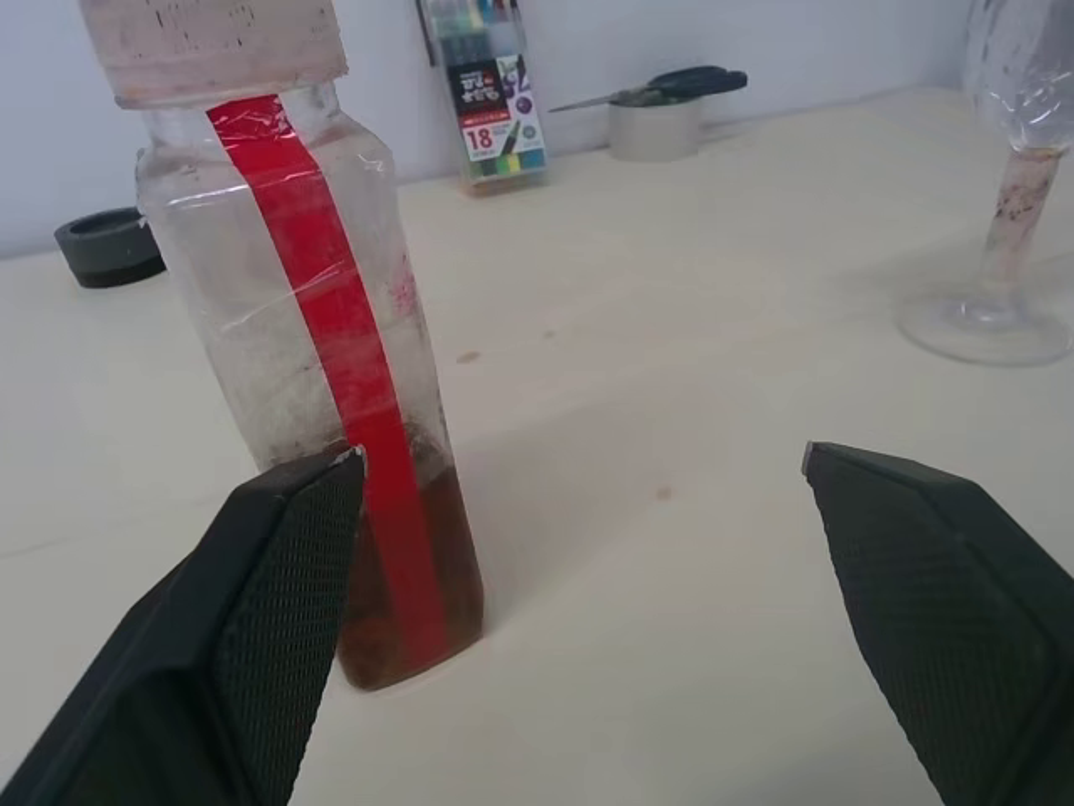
Q1. From this photo, how wide is the label seen at (490, 91)? Reply in plain English.
A1. The width of the label seen at (490, 91) is 5.9 centimetres.

Q2. Tell me the distance from the viewpoint to the label seen at (490, 91). Reply in plain English.
A2. The label seen at (490, 91) lies at roughly 49.5 centimetres from the camera.

Q3. camera to the bottle seen at (265, 192) distance pls
Reply in plain English.
A3. The camera is separated from the bottle seen at (265, 192) by 10.8 centimetres.

Q4. how far between the bottle seen at (265, 192) and the cap seen at (165, 51)
Reply in plain English.
A4. The 3D distance between the bottle seen at (265, 192) and the cap seen at (165, 51) comes to 2.4 centimetres.

